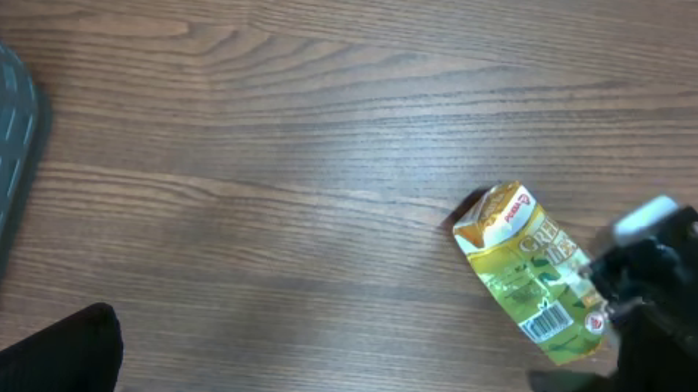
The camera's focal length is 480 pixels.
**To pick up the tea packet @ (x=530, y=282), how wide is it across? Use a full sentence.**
To fit around the tea packet @ (x=530, y=282), the fingers should spread 2.7 inches.

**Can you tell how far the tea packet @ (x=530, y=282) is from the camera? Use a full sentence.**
Along the camera's viewing axis, the tea packet @ (x=530, y=282) is 13.0 inches out.

